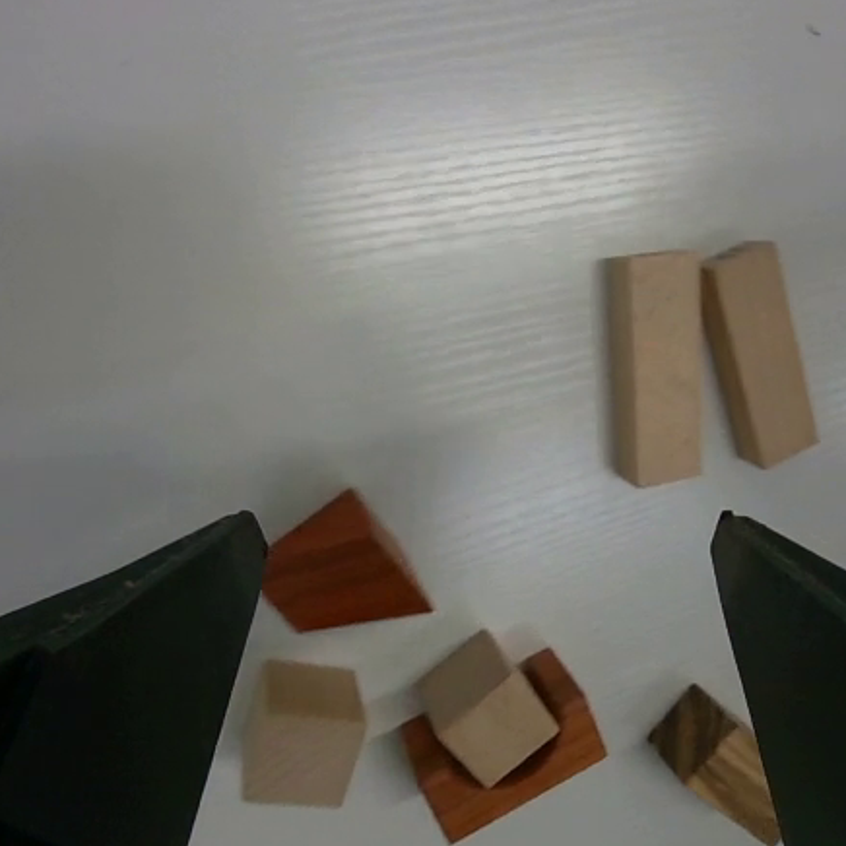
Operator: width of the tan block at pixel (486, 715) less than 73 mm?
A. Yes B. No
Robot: A.
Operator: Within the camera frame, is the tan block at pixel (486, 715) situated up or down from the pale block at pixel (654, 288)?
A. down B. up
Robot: A.
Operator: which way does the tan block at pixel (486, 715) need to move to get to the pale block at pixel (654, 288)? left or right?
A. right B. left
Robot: A.
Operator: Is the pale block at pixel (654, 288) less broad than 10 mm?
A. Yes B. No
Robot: B.
